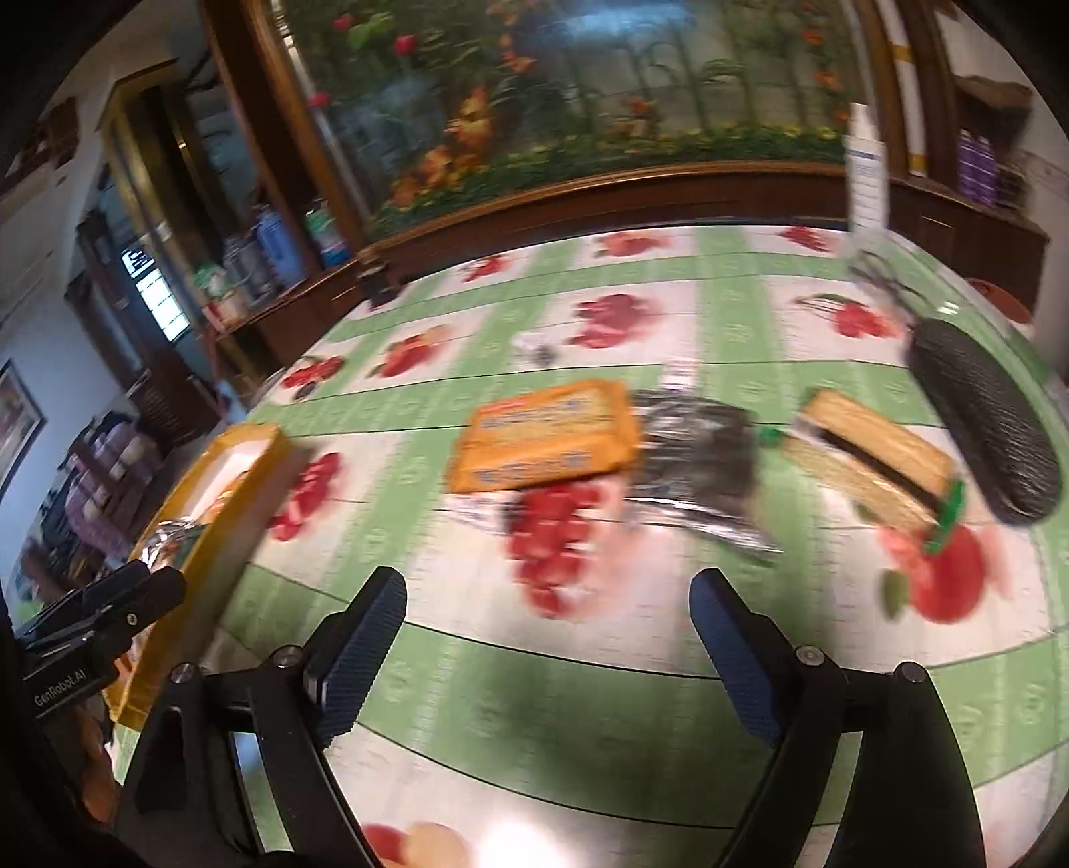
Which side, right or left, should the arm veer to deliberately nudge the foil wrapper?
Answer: Right
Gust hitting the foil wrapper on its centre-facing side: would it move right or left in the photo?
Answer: Right
